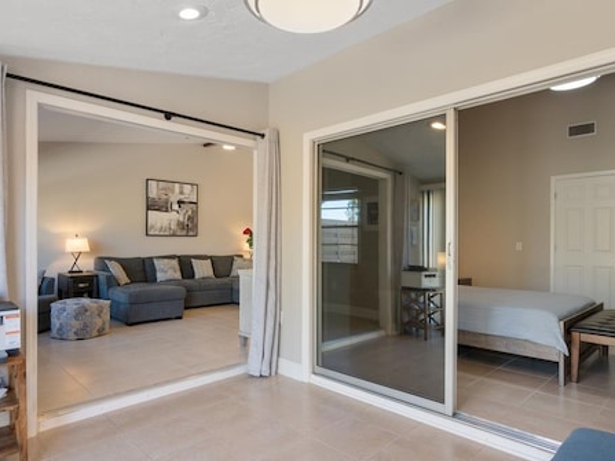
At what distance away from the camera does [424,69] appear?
2748 mm

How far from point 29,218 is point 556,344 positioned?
4.02 m

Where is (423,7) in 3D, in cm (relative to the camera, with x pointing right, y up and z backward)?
(72, 140, -264)

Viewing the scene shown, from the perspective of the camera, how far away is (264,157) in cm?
367

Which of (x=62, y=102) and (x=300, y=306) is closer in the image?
(x=62, y=102)

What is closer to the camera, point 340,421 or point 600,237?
point 340,421

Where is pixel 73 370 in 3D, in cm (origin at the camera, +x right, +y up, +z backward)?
(-214, -129, -352)

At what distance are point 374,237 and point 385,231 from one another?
117 mm

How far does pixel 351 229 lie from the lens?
339 cm

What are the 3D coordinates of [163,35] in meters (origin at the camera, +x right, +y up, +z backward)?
(-0.90, 1.21, -2.51)

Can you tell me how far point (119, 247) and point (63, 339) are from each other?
2.65 meters

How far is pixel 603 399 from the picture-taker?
10.0ft

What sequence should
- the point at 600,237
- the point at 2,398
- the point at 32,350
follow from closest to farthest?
the point at 2,398 < the point at 32,350 < the point at 600,237

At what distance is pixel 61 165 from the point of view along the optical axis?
255 inches

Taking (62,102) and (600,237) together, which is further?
(600,237)

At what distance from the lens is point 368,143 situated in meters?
3.23

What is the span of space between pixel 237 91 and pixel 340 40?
1.06 metres

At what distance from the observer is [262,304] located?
354 cm

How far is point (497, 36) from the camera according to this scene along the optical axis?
7.94 ft

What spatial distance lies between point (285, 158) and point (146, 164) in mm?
4748

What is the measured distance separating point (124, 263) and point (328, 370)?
468 centimetres

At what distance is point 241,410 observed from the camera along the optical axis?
2.81 metres

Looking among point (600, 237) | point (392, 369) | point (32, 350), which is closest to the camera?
point (32, 350)
